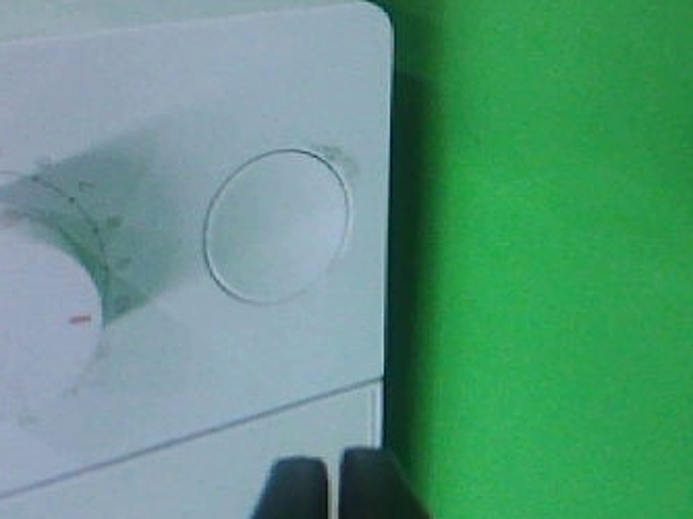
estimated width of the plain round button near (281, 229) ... 3.6cm
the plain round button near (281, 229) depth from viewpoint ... 22.4cm
